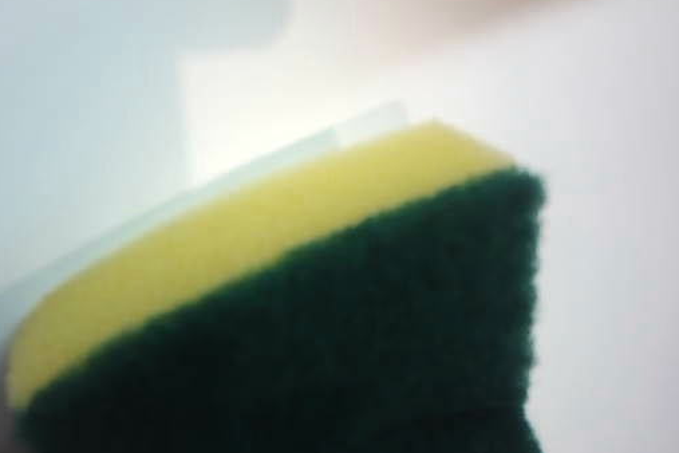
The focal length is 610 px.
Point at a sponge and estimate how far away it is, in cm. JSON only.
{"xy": [312, 342], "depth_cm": 7.0}
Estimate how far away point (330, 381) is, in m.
0.07
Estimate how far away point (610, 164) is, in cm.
12.5
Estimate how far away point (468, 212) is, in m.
0.07
